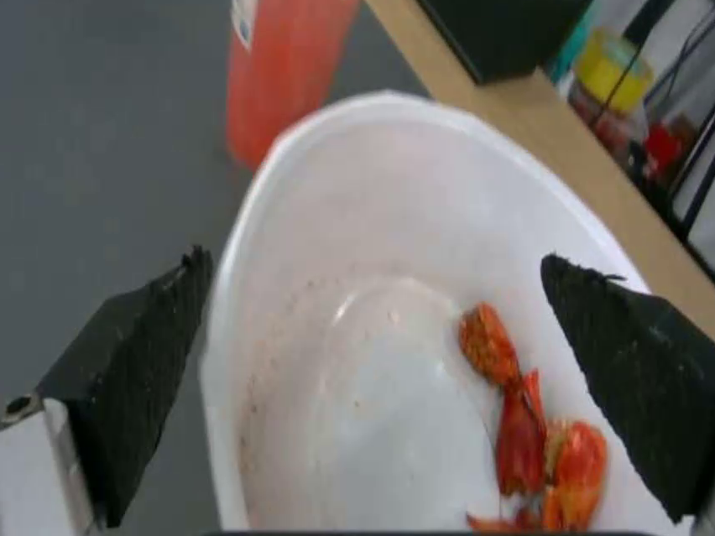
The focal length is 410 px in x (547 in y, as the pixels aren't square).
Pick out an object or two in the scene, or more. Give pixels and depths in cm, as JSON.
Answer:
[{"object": "shells", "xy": [532, 442], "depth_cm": 22.8}, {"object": "white bowl", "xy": [381, 299], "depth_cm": 26.6}]

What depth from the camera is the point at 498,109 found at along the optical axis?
17.76 inches

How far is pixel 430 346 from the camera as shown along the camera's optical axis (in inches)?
10.41

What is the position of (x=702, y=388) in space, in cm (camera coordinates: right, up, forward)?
(6.4, -1.7, 7.7)

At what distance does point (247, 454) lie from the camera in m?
0.197

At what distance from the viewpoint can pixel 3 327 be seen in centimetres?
18.2

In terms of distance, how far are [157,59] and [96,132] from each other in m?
0.069

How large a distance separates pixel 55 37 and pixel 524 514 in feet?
1.203

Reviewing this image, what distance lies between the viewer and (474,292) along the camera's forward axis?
0.264 meters

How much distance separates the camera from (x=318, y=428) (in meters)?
0.217

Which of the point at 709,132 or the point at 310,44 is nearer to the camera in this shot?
the point at 310,44

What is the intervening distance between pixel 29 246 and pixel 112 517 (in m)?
0.180

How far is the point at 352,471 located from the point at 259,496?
0.049m

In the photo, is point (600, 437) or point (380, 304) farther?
point (380, 304)

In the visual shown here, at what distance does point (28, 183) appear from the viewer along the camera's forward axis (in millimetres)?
215

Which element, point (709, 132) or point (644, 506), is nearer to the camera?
point (644, 506)

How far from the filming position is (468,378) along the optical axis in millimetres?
262

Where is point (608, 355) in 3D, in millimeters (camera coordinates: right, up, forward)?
(62, -16, 101)
